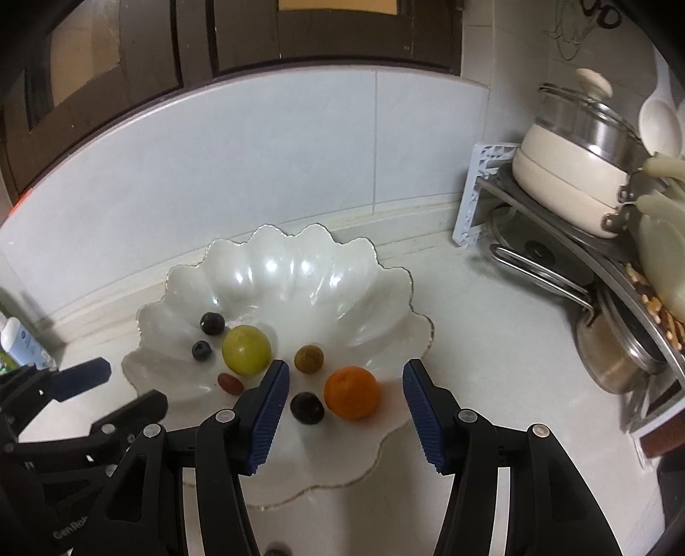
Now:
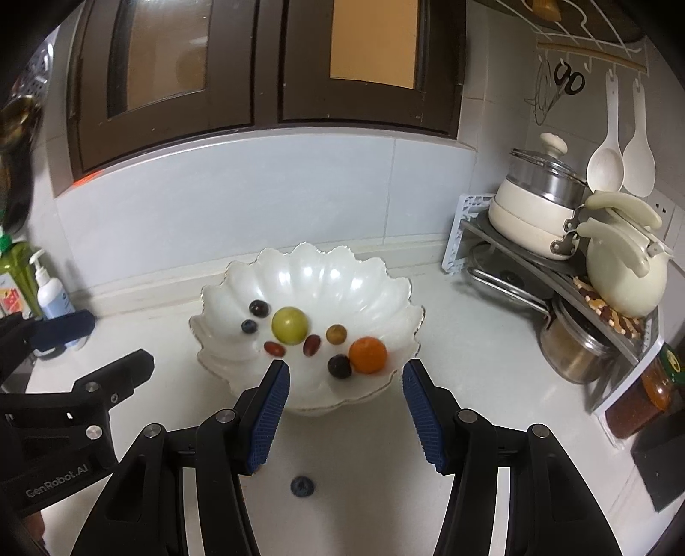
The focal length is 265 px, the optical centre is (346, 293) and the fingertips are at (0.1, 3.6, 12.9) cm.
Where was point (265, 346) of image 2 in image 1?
[219, 380]
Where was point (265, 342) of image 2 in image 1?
[218, 375]
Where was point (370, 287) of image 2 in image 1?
[356, 281]
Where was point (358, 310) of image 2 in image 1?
[340, 316]
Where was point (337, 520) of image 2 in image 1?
out of view
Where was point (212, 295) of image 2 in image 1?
[151, 317]
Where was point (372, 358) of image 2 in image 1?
[356, 403]
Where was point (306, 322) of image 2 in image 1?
[267, 345]
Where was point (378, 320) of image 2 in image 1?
[366, 332]
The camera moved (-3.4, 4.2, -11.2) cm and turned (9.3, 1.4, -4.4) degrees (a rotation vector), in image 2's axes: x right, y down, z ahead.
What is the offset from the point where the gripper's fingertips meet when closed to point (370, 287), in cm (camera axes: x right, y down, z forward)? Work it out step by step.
Same point in image 1: (356, 281)
Lens distortion: small
Corrected for the turn = (356, 281) rotated by (-9.3, -1.4, 4.4) degrees = (349, 325)
Shift in y = 325 - 287 = 38 px
Pixels from centre = 325 - 293 = 32 px
Depth = (focal length * move down - pixels from centre * move ahead) / shift = (265 * 4.2 - 32 * (-11.2)) / 38 = (1113 - (-358.4)) / 38 = 1471.4 / 38 = 38.7 cm
Right of the camera ~ 3.6 cm
Down from the camera ~ -1.0 cm
Offset = (right, down, depth) - fingertips = (3.6, -1.0, 38.7) - (0.1, 3.6, 12.9) = (3.5, -4.6, 25.8) cm
Would the fingertips close on that exact spot? no
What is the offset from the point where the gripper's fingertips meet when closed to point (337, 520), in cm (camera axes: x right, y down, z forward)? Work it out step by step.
Same point in image 1: out of view, so can't triangulate
Depth by eye ~ 17.6 cm
Right of the camera ~ -0.8 cm
Down from the camera ~ 20.9 cm
Offset = (right, down, depth) - fingertips = (-0.8, 20.9, 17.6) - (0.1, 3.6, 12.9) = (-0.9, 17.3, 4.7) cm
Would the fingertips close on that exact spot? no
